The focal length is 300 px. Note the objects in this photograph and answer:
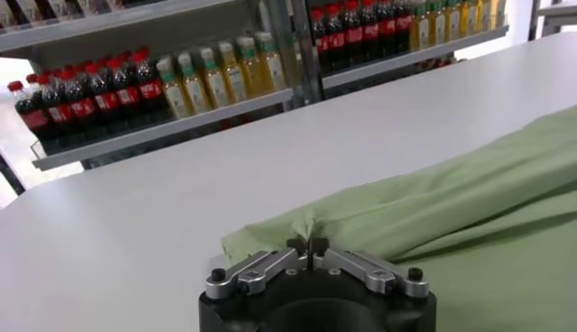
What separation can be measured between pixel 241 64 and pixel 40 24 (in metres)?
0.598

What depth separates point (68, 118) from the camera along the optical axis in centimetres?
95.1

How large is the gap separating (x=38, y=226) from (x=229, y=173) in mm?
251

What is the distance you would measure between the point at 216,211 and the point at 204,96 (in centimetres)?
81.0

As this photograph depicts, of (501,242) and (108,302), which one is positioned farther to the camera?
(108,302)

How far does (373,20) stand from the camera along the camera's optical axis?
3.650 feet

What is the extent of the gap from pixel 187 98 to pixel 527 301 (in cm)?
105.1

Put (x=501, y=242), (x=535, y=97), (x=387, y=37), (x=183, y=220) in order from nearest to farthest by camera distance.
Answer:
(x=501, y=242) → (x=183, y=220) → (x=535, y=97) → (x=387, y=37)

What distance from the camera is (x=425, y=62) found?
4.653ft

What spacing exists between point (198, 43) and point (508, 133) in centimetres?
124.2

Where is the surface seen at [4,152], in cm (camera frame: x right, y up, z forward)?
(-140.2, 9.2, 145.4)

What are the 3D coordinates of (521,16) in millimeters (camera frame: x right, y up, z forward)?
(1549, 1022, 1961)

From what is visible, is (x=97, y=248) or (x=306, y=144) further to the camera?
(x=306, y=144)

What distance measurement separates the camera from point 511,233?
0.712 feet

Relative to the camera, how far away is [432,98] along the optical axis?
485 millimetres

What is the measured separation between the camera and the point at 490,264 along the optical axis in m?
0.198

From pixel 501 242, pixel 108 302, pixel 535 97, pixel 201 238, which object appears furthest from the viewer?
pixel 535 97

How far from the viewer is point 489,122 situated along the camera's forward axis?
375 millimetres

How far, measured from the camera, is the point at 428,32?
1192 millimetres

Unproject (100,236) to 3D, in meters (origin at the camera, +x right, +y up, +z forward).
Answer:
(-0.207, -0.073, 0.325)

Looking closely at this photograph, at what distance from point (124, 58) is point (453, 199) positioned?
3.706 feet

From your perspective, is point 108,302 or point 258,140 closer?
point 108,302

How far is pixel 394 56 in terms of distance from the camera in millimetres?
1179
